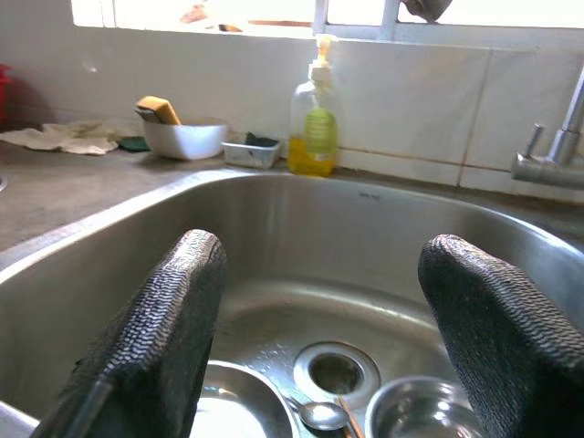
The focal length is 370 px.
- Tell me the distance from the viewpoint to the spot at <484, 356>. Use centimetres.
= 7.1
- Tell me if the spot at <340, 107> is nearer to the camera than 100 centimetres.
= Yes.
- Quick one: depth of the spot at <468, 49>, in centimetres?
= 47.9
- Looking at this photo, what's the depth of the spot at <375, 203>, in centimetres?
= 51.9
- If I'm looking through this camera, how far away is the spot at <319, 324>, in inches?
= 20.8
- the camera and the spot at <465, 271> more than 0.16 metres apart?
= No.
